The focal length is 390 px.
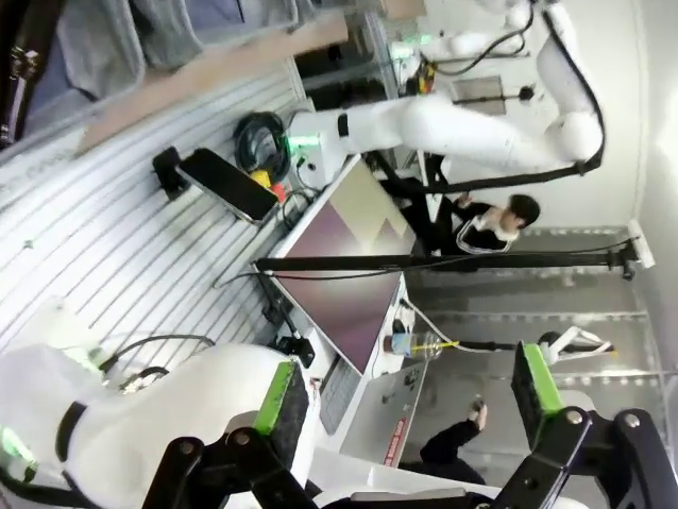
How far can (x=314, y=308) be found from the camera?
84.3 cm

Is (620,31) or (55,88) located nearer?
(55,88)

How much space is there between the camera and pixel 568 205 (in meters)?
3.297

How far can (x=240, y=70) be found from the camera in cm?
56.1

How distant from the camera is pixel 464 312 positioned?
3.257 m

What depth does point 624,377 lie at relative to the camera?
215.6 cm

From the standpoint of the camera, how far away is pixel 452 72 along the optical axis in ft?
6.046

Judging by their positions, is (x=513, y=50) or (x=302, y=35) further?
(x=513, y=50)

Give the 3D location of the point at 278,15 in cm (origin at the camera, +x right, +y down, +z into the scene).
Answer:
(-9.9, -39.6, 54.9)

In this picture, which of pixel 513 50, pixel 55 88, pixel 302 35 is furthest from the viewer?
pixel 513 50

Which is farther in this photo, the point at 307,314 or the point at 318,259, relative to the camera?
the point at 307,314

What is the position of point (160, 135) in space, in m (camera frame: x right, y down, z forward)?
(-0.301, -0.202, 0.584)

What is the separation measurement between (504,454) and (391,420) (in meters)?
1.931

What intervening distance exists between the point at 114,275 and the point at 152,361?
6.00 inches

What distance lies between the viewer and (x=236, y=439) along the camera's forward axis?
0.321ft

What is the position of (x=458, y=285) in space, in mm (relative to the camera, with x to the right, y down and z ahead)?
(1144, 293, 3567)

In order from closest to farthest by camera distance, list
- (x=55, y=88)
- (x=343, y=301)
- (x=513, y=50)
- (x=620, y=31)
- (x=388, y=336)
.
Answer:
(x=55, y=88) < (x=343, y=301) < (x=388, y=336) < (x=513, y=50) < (x=620, y=31)

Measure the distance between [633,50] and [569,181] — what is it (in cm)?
142.6

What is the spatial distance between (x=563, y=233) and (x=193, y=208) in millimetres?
3741

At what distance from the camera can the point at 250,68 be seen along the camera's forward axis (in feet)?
1.909

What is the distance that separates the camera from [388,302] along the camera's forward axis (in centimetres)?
110.4

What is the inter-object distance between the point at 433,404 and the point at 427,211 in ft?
4.955

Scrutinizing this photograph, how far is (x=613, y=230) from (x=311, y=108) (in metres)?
3.558
